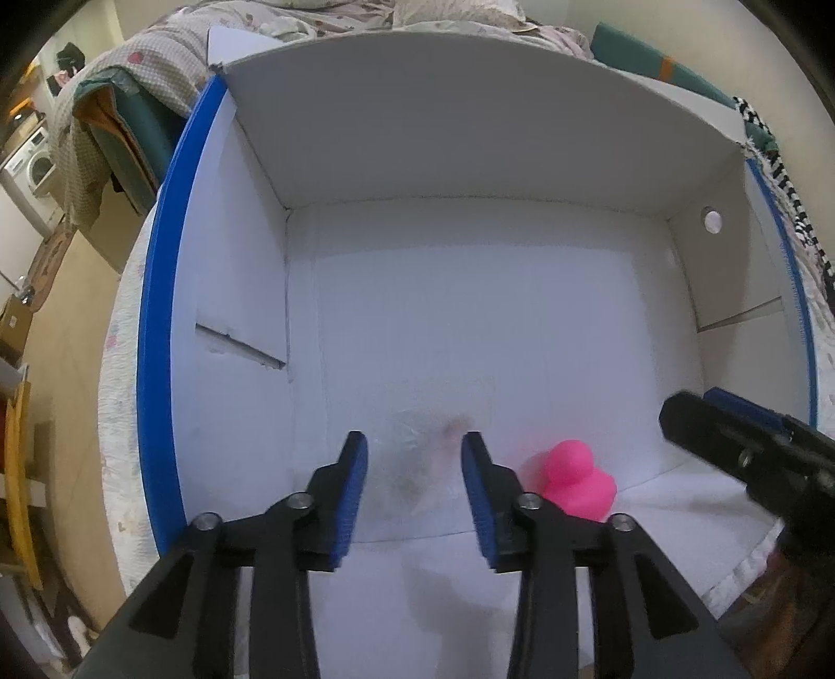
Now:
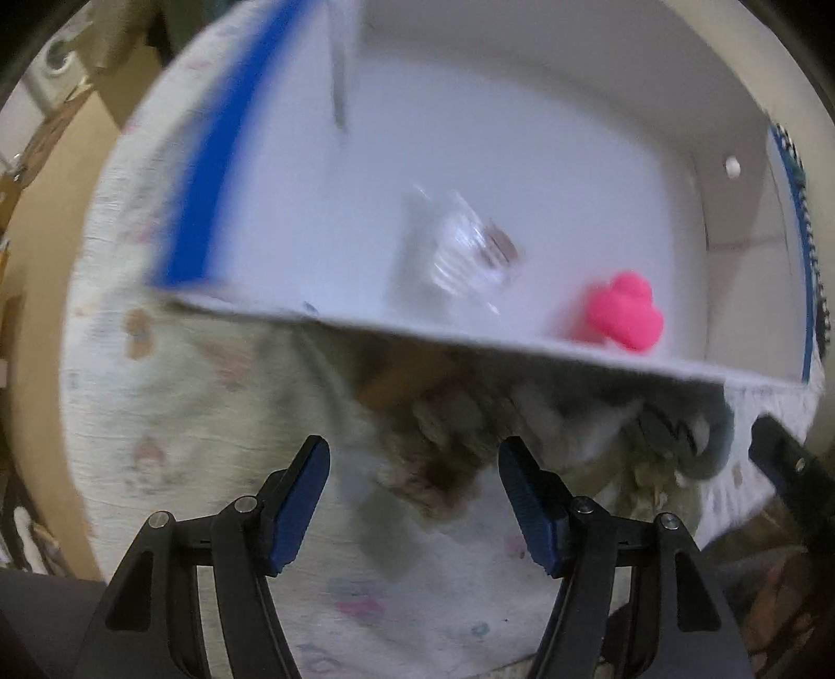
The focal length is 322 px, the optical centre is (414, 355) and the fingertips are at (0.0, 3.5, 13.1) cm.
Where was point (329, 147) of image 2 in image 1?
[270, 403]
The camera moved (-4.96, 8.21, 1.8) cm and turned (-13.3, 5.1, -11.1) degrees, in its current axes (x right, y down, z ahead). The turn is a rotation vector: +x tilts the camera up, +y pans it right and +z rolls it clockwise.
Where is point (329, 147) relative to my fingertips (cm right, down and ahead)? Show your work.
In image 1: (270, 403)
Lens distortion: too large to triangulate
Depth by eye ≈ 14.1 cm
Right of the camera ≈ -4.5 cm
Down from the camera ≈ -11.1 cm
Offset = (right, down, depth) - fingertips = (-4.5, -11.1, 14.1) - (0.0, 3.5, 13.1) = (-4.5, -14.6, 1.0) cm
Is that point where the fingertips would close? no
